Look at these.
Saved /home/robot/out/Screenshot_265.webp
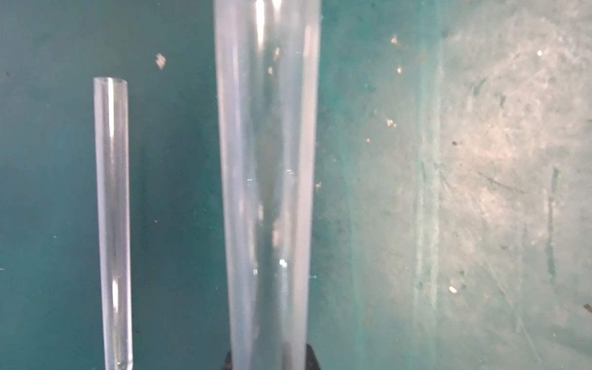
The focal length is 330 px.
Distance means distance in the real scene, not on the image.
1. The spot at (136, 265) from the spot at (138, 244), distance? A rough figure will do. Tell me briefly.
About 1 cm, straight-line.
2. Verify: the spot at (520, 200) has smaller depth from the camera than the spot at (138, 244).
yes
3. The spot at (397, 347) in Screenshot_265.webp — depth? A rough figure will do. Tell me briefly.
16 cm, roughly.
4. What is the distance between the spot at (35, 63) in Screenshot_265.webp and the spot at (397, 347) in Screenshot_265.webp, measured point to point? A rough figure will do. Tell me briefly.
About 23 cm.
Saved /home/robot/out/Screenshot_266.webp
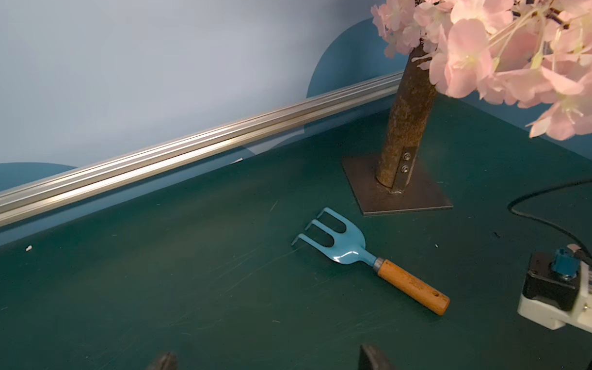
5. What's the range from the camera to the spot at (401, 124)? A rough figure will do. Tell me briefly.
45 cm or so.
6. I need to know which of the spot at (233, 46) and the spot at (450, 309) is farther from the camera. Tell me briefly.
The spot at (233, 46) is further away.
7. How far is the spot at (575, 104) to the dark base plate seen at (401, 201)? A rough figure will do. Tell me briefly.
My estimate is 26 cm.
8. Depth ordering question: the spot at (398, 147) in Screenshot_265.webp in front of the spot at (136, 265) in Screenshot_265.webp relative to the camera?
yes
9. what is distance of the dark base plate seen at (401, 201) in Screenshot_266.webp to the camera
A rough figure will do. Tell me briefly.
Its depth is about 50 cm.
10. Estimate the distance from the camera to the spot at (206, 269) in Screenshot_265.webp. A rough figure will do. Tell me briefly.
I'd estimate 17 cm.
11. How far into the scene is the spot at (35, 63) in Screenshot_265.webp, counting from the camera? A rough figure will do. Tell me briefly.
I'd say 16 cm.
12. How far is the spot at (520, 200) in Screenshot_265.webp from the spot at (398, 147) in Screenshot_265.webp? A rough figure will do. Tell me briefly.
~5 cm
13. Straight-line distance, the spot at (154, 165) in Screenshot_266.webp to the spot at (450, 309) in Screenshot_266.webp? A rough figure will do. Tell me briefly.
The distance is about 41 cm.
